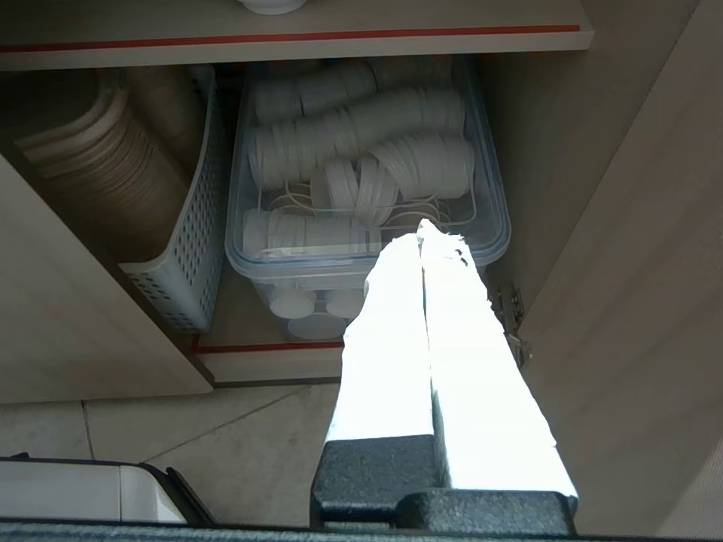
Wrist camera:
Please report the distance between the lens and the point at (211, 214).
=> 25.6 in.
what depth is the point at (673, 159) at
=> 10.7 in.
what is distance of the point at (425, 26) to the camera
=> 14.7 in.
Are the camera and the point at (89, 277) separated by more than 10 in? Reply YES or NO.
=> YES.
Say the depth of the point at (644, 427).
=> 13.3 in.
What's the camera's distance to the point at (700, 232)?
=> 10.2 in.
